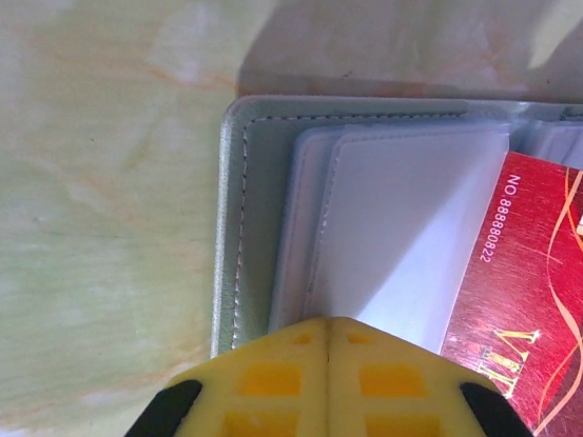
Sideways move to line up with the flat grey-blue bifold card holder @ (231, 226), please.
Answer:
2 cm to the left.
